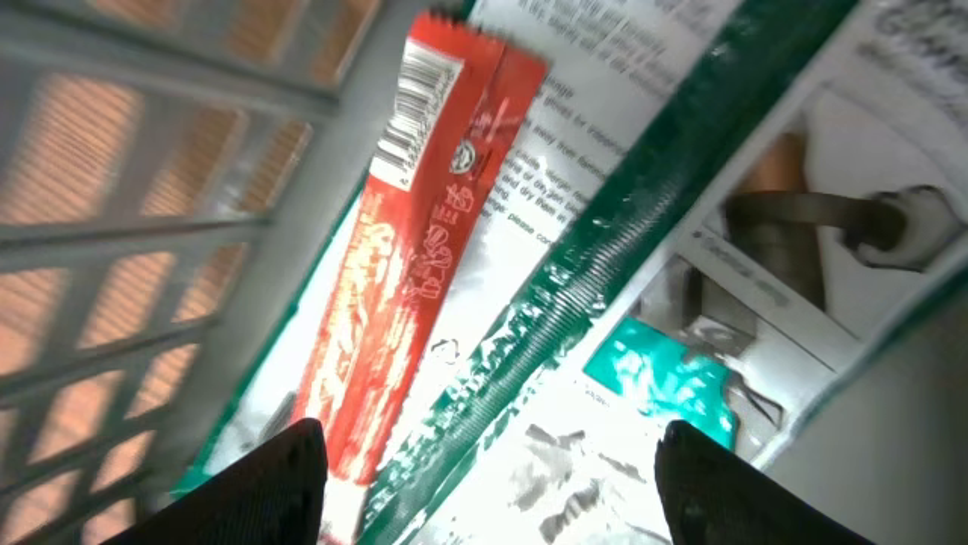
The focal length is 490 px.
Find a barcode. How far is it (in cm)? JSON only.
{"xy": [428, 68], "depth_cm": 11.3}
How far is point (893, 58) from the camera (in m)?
0.101
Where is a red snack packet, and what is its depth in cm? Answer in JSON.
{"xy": [469, 85], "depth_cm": 11.3}
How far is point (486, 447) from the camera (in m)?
0.138
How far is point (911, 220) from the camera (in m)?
0.108
